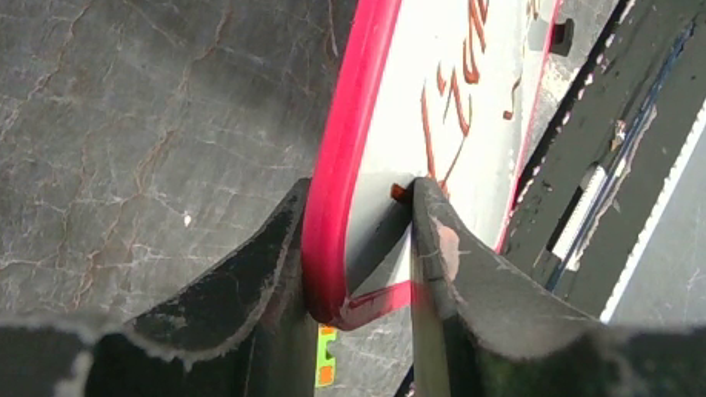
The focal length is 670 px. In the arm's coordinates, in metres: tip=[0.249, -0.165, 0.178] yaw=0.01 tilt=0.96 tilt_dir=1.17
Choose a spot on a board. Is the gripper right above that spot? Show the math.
Board: pixel (449, 39)
Going straight down, the gripper lands at: (176, 142)
Offset right in the picture: about 0.013 m
Offset up in the picture: about 0.034 m
Picture right, in the arm's axes = (cos(yaw), sin(yaw)) = (cos(0.01), sin(0.01)) = (1.000, 0.010)
Picture up, in the arm's axes = (-sin(yaw), cos(yaw)) = (-0.010, 1.000)
Move = offset right * picture right + offset up * picture up = 0.013 * (1.000, 0.010) + 0.034 * (-0.010, 1.000) = (0.013, 0.034) m
Target = tip + move = (0.249, -0.165) + (0.013, 0.034) = (0.262, -0.131) m
Length of the move = sqrt(0.013^2 + 0.034^2) = 0.036 m
Lined up (within 0.02 m)? 0.036 >= 0.02, so no
